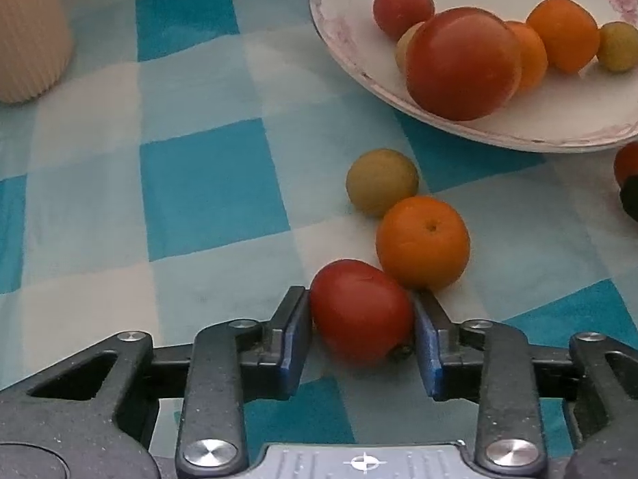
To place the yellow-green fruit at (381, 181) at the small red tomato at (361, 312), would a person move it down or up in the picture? down
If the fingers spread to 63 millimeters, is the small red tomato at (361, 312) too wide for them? no
